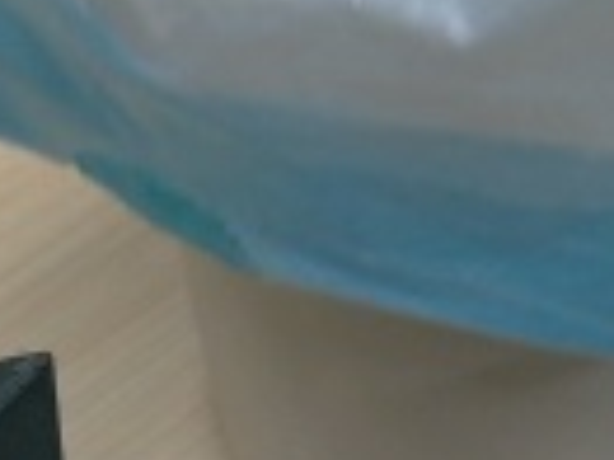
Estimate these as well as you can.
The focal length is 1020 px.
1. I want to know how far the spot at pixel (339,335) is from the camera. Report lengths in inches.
About 6.5 inches.
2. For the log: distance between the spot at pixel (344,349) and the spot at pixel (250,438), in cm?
About 7.6 centimetres apart.
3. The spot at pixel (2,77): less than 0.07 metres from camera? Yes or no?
no
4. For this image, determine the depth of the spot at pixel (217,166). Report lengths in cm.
Its depth is about 10.3 centimetres.
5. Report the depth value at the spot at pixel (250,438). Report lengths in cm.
Estimated at 23.5 centimetres.
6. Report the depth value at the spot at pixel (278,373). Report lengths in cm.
Around 19.1 centimetres.
